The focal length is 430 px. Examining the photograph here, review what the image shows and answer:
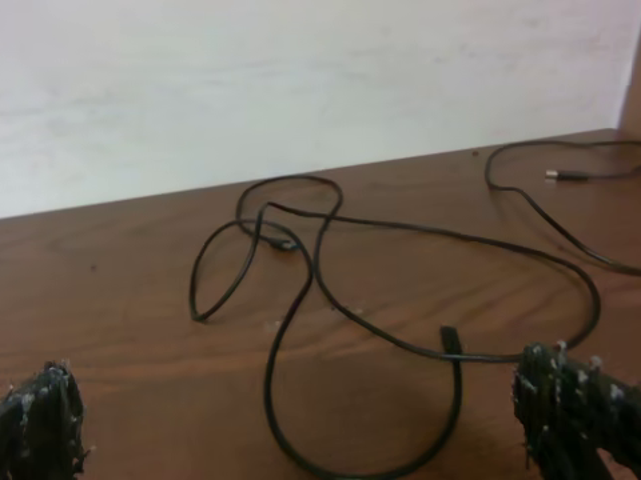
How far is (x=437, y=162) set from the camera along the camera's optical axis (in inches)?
24.57

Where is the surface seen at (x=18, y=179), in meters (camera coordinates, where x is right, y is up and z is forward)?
(-0.413, 0.083, 0.556)

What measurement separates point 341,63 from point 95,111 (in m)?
0.322

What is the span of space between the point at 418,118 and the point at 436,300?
32.9cm

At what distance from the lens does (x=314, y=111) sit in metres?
0.584

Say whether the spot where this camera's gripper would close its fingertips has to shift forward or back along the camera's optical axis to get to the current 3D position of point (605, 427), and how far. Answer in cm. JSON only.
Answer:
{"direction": "back", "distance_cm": 2.5}

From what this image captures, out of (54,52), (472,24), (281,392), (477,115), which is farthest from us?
(477,115)

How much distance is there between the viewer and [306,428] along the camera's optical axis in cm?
27.5

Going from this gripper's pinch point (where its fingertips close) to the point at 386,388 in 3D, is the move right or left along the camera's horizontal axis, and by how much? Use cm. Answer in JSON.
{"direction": "right", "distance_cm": 5.2}

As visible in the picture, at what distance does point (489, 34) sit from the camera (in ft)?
1.884

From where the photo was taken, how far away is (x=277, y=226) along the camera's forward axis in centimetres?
49.7

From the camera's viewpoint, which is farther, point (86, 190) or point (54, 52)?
point (86, 190)

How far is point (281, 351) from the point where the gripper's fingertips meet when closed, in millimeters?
245

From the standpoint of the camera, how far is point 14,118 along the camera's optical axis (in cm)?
51.8

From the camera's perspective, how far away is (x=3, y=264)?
1.542ft

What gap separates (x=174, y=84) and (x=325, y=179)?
0.759 ft

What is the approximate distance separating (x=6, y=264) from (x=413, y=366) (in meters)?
0.460

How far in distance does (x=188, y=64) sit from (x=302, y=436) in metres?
0.454

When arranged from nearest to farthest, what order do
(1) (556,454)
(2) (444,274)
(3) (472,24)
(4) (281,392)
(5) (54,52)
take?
(1) (556,454) → (4) (281,392) → (2) (444,274) → (5) (54,52) → (3) (472,24)

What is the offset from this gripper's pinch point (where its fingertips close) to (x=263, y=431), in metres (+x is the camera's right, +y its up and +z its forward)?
(-0.029, -0.088, 0.180)

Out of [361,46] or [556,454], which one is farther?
[361,46]

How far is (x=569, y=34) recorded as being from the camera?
593mm

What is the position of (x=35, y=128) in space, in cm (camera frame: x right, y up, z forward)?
(-36.9, 14.4, 52.9)

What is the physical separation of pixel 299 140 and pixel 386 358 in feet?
1.199

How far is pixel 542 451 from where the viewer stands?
82 millimetres

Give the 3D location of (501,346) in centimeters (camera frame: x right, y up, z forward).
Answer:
(13.1, -7.7, 32.6)

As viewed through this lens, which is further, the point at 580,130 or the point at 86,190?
the point at 580,130
